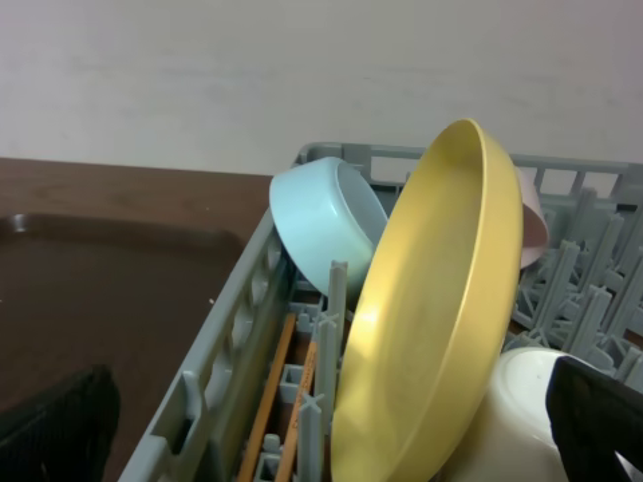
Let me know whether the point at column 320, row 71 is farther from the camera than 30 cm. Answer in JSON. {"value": true}
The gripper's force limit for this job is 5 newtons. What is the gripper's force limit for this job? The gripper's force limit is 5 newtons.
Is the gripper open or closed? It is open.
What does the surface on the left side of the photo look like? It is a dark brown surface that looks like a wooden tabletop.
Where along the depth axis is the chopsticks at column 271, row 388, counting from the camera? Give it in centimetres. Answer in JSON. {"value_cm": 27.7}
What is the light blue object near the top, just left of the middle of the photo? It is a small light blue bowl tipped on its side.
